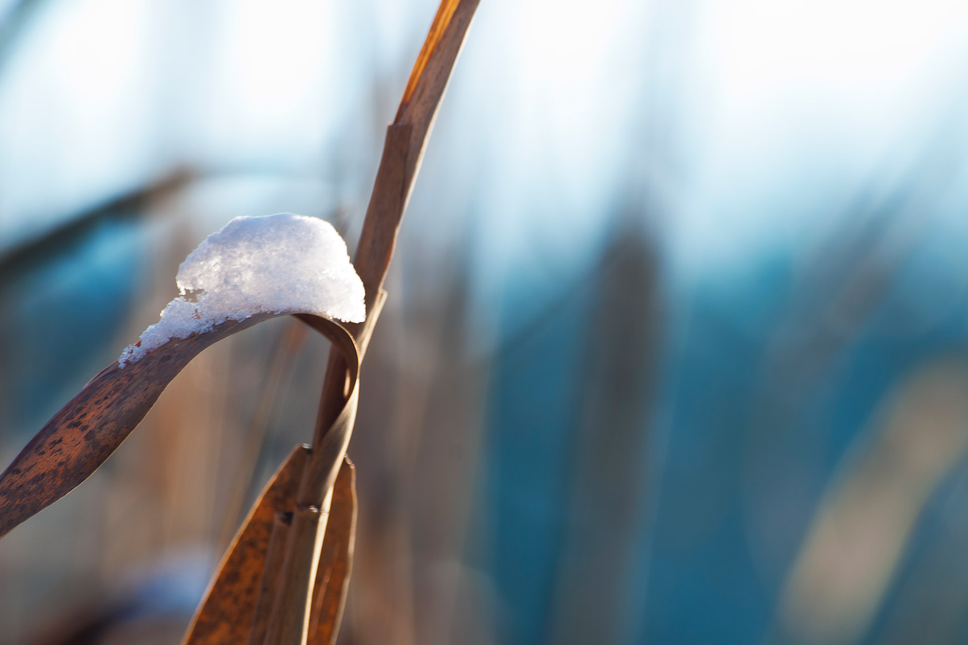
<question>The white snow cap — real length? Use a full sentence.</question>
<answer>Physically, the white snow cap is about 1.7 inches in length.</answer>
